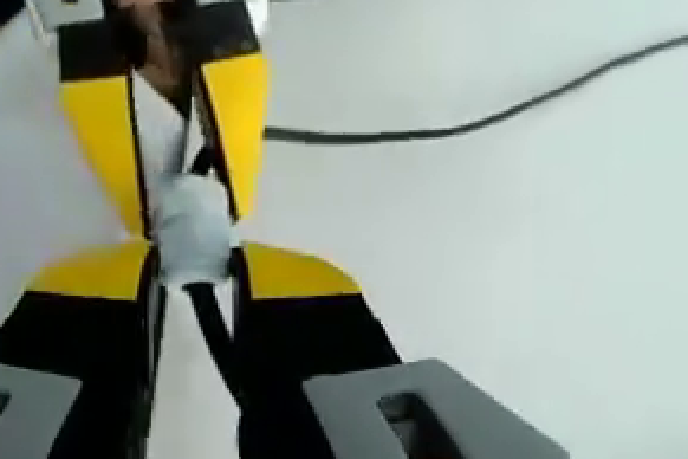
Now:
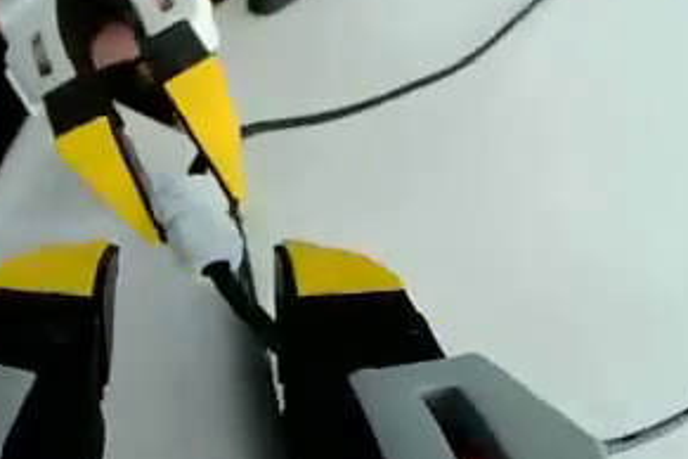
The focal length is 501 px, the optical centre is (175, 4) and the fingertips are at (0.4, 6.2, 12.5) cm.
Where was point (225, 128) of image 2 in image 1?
[248, 132]
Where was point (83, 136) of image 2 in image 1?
[94, 91]
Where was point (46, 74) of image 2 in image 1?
[68, 2]
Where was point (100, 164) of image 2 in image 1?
[104, 129]
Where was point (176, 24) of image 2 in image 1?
[231, 2]
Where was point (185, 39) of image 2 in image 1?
[236, 21]
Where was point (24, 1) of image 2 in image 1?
out of view
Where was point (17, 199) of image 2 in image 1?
out of view
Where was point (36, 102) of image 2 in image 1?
[48, 31]
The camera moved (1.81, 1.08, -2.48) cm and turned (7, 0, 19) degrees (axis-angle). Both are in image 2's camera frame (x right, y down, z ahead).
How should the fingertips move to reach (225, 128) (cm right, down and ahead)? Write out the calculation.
In image 1: (248, 132)
Lens distortion: small
Corrected for the turn = (248, 132) rotated by (-7, 0, -19) degrees = (300, 166)
Shift in x = 300 - 225 = 75 px
Pixels from centre = 300 - 175 = 125 px
Depth = (focal length * move right - pixels from centre * move ahead) / shift = (501 * 1.81 - 125 * (-2.48)) / 75 = (906.81 - (-310)) / 75 = 1216.81 / 75 = 16.2 cm
Right of the camera ~ 1.7 cm
Down from the camera ~ 4.2 cm
Offset = (right, down, depth) - fingertips = (1.7, 4.2, 16.2) - (0.4, 6.2, 12.5) = (1.3, -2.0, 3.7) cm
Between the fingers? no
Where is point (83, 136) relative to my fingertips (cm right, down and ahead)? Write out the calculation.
In image 1: (94, 91)
Lens distortion: small
Corrected for the turn = (94, 91) rotated by (-7, 0, -19) degrees = (135, 177)
Shift in x = 135 - 83 = 52 px
Pixels from centre = 135 - 175 = -40 px
Depth = (focal length * move right - pixels from centre * move ahead) / shift = (501 * 1.81 - (-40) * (-2.48)) / 52 = (906.81 - 99.2) / 52 = 807.61 / 52 = 15.5 cm
Right of the camera = (x - centre x) * depth / focal length = (83 - 175) * 15.5 / 501 = -2.8 cm
Down from the camera = (y - centre y) * depth / focal length = (136 - 4) * 15.5 / 501 = 4.1 cm
Offset = (right, down, depth) - fingertips = (-2.8, 4.1, 15.5) - (0.4, 6.2, 12.5) = (-3.2, -2.1, 3.0) cm
Between the fingers? no
